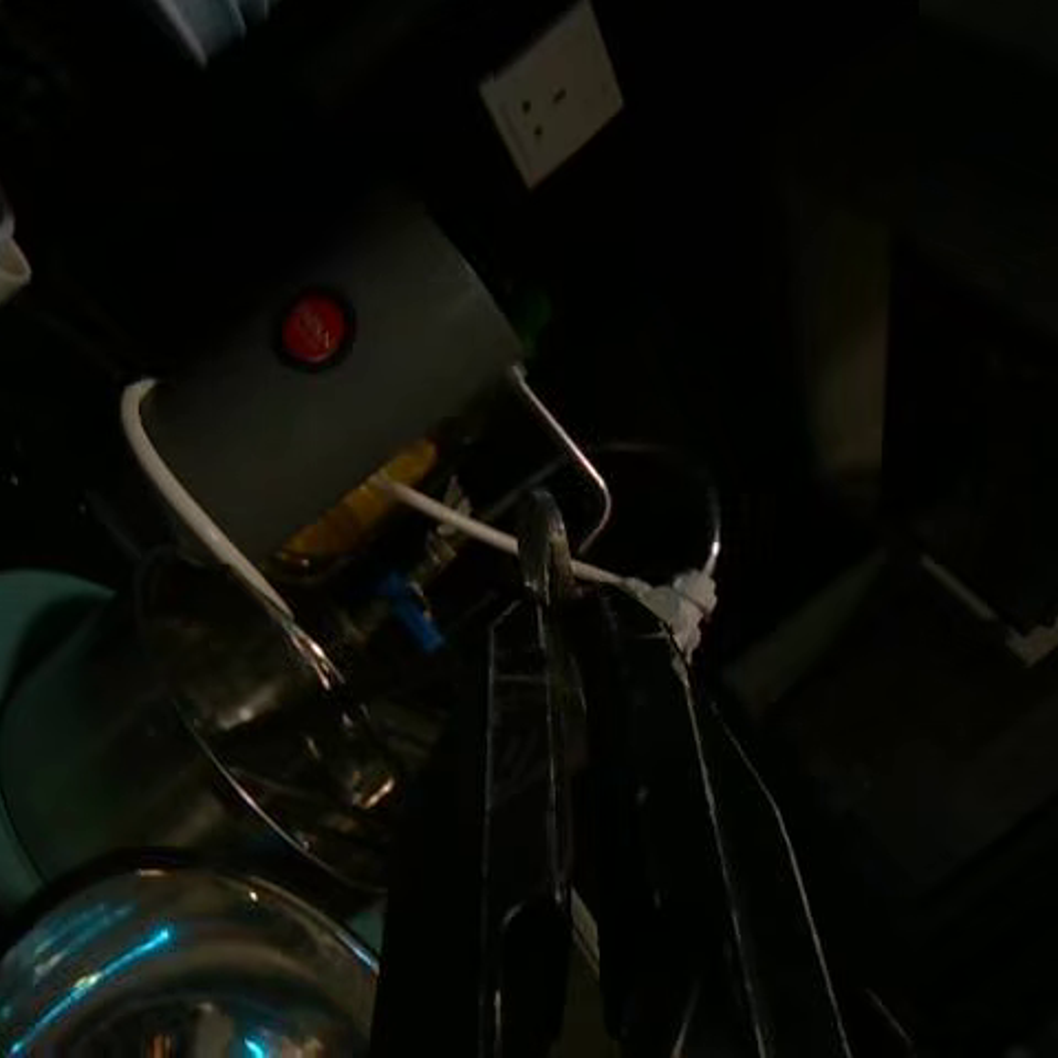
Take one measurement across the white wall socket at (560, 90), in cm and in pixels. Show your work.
Physical size ~ 8.0 cm
Edges: (503, 139), (606, 52)
Size in pixels = sqrt((606 - 503)**2 + (139 - 52)**2) = 135 px
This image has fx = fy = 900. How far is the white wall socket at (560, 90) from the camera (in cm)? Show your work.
Depth = focal length * physical size / size in pixels = 900 * 8.0 / 135 = 53.3 cm
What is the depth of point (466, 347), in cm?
48.5
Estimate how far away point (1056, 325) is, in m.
0.534
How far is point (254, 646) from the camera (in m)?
0.371
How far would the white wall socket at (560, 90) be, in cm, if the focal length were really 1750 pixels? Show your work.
Depth = focal length * physical size / size in pixels = 1750 * 8.0 / 135 = 103.7 cm
